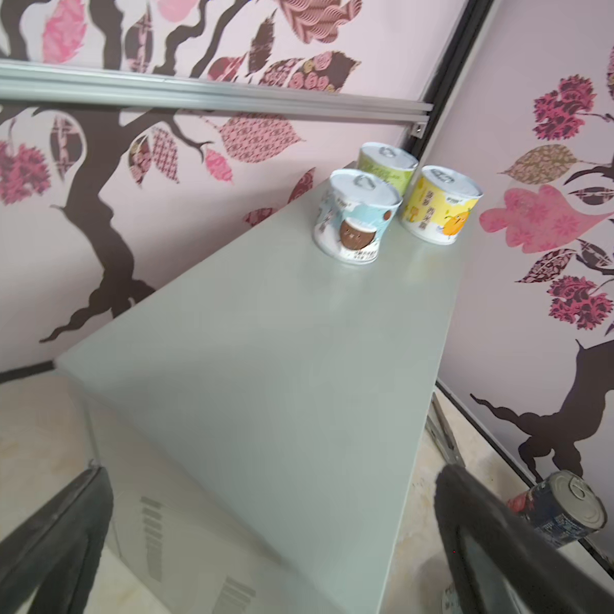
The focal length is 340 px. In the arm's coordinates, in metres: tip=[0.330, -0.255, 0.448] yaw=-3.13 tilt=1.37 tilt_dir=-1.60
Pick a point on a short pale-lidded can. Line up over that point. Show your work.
Short pale-lidded can: pixel (446, 195)
Where the gripper would land: (228, 586)
Offset right in the image ~ 0.213 m
Offset up in the image ~ 0.323 m
Image right, in the arm's axes = (cos(yaw), sin(yaw)) = (cos(-3.13), sin(-3.13)) = (-1.000, -0.012)
Image up, in the arm's axes = (-sin(yaw), cos(yaw)) = (0.012, -1.000)
Move = offset right * image right + offset up * image up = 0.213 * (-1.000, -0.012) + 0.323 * (0.012, -1.000) = (-0.209, -0.326) m
New position = tip + move = (0.330, -0.255) + (-0.209, -0.326) = (0.121, -0.581) m
Distance to move = sqrt((-0.209)**2 + (-0.326)**2) = 0.387 m
Lined up already (within 0.02 m)? 0.387 >= 0.02, so no
